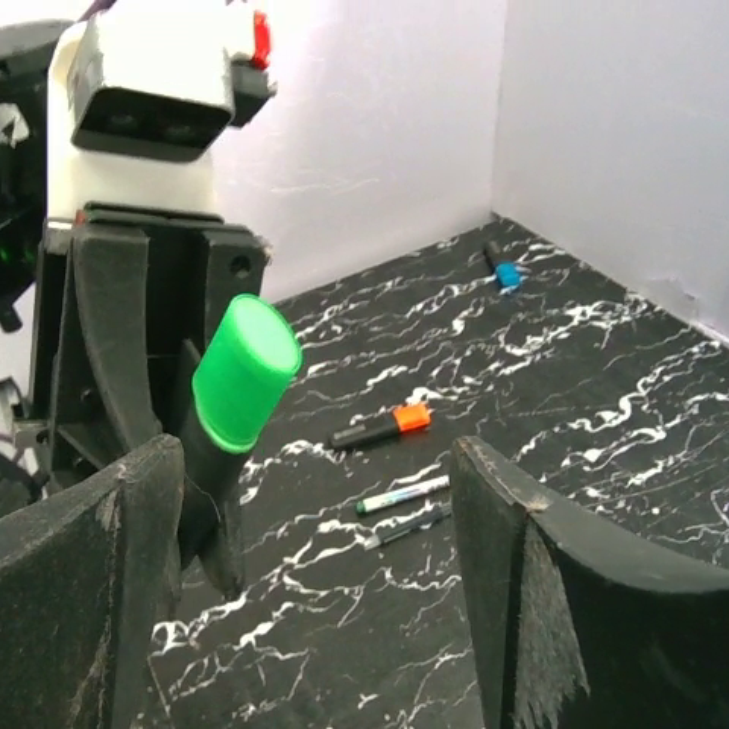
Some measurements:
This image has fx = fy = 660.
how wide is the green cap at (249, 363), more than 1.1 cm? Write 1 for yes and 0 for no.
1
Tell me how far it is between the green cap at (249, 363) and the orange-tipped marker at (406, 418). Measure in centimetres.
Best guess: 53.5 cm.
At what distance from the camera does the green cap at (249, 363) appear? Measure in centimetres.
Roughly 15.8 cm from the viewpoint.
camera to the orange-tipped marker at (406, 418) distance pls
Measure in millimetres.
That's 683 mm.
